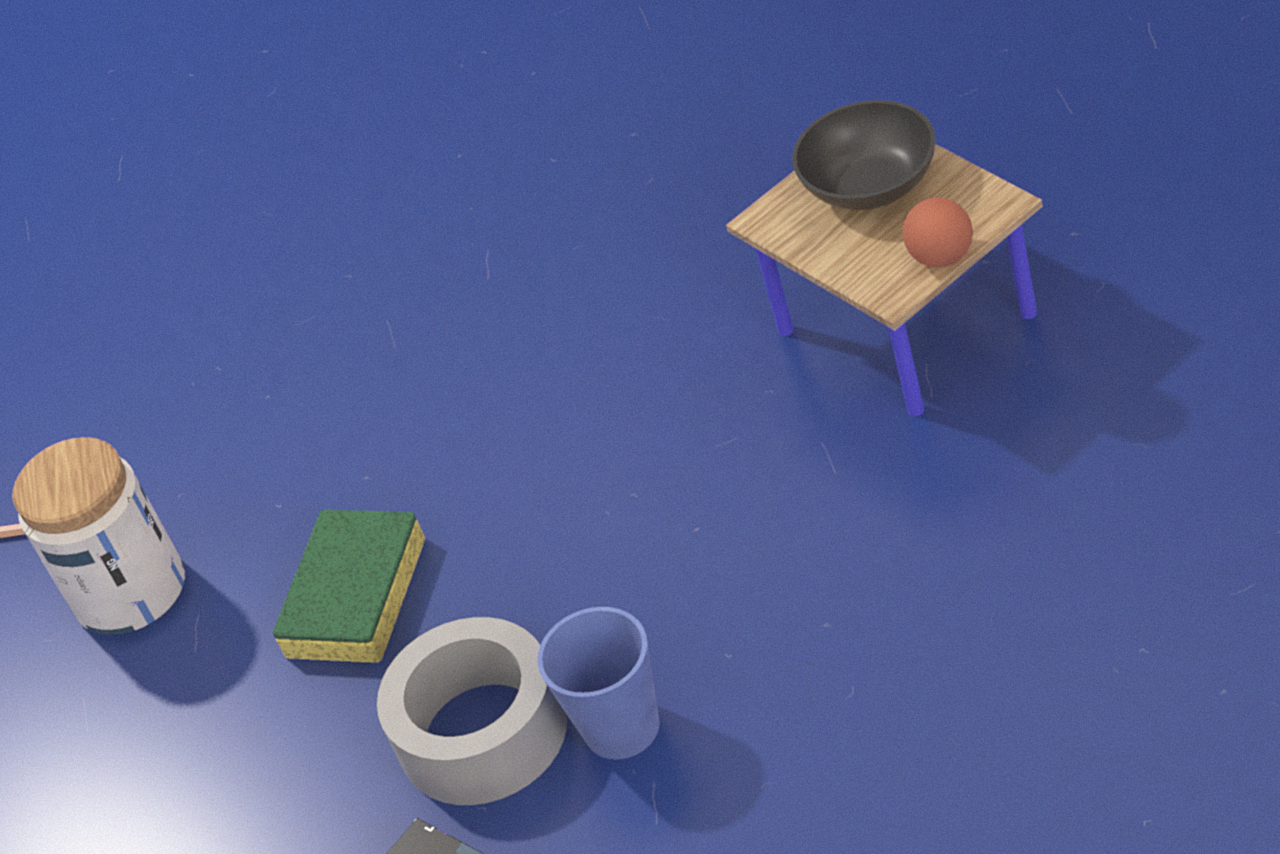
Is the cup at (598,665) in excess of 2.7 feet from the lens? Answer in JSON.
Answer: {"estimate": true}
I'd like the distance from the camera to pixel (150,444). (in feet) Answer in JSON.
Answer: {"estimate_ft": 6.5}
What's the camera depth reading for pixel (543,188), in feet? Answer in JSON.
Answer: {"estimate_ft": 6.8}
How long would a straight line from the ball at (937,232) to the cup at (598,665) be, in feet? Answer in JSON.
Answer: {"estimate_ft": 1.1}
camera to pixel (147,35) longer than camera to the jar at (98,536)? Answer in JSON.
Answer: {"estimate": true}
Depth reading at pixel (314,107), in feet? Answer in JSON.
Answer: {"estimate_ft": 7.2}
